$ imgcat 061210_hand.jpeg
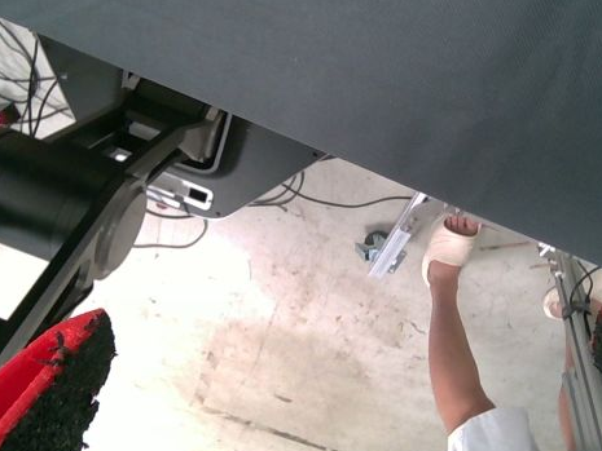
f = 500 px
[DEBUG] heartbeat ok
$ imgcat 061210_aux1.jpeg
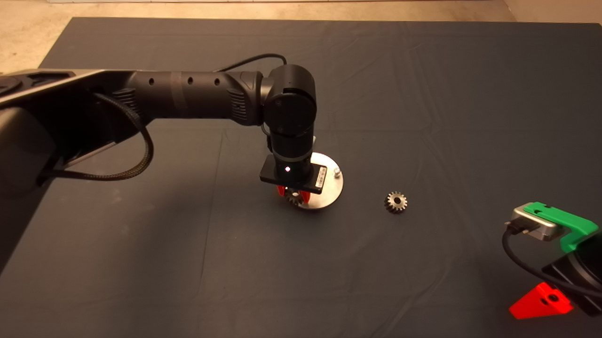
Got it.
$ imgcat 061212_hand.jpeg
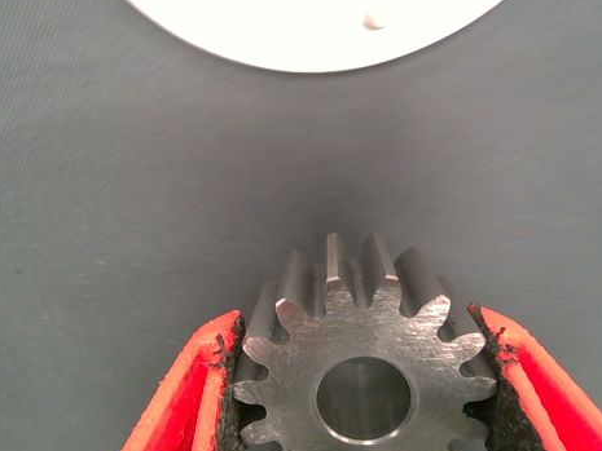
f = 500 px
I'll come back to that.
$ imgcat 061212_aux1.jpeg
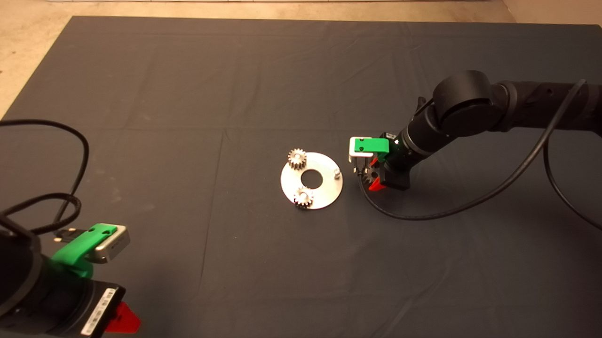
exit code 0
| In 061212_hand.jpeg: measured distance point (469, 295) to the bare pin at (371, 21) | 76 mm |
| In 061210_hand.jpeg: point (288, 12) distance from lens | 205 mm |
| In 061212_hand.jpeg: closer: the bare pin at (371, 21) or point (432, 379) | Point (432, 379) |
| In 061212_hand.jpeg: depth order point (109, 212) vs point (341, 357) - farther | Point (109, 212) |
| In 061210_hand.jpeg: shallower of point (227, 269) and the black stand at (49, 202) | The black stand at (49, 202) |
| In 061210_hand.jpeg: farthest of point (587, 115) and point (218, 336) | Point (218, 336) |
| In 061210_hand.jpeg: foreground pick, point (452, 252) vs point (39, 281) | Point (39, 281) |
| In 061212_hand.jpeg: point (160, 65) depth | 123 mm |
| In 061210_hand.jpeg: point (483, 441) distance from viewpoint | 845 mm |
